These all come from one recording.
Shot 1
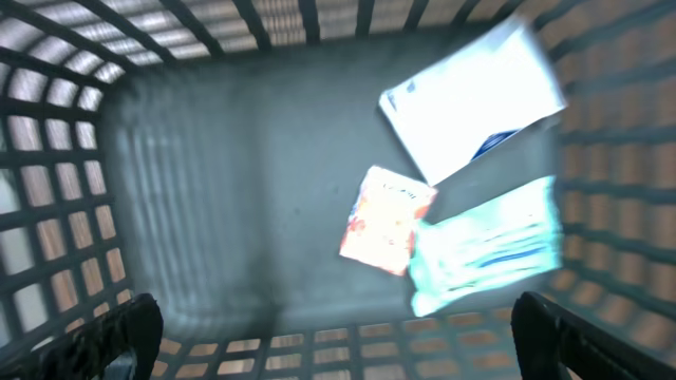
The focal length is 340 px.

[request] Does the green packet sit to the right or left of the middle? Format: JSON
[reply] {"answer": "right"}
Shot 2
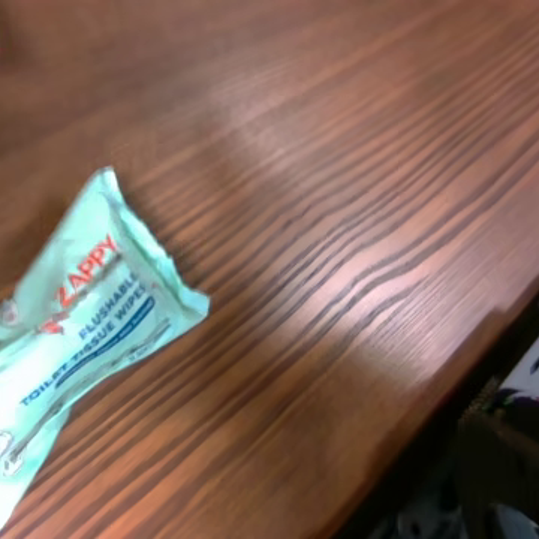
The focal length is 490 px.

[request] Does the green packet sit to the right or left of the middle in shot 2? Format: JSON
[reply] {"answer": "left"}
